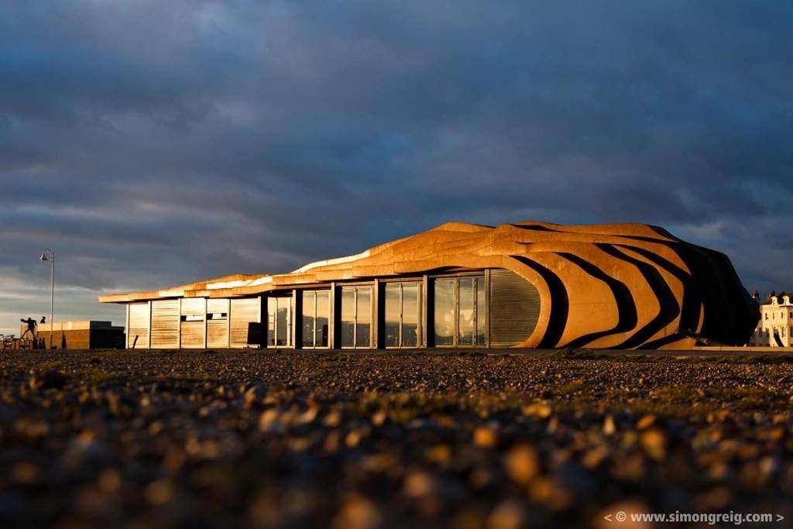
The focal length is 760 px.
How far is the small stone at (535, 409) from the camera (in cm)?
732.0
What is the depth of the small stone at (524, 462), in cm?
387.5
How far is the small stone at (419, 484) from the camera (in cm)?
330.9
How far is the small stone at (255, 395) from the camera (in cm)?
819.5
